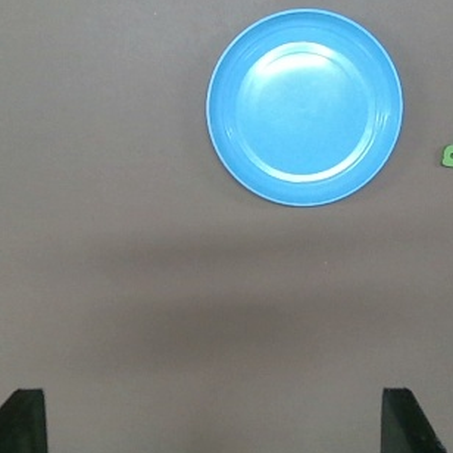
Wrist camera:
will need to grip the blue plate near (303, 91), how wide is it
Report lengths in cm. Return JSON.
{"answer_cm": 19.6}
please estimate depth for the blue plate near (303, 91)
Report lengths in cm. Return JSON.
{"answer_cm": 58.8}
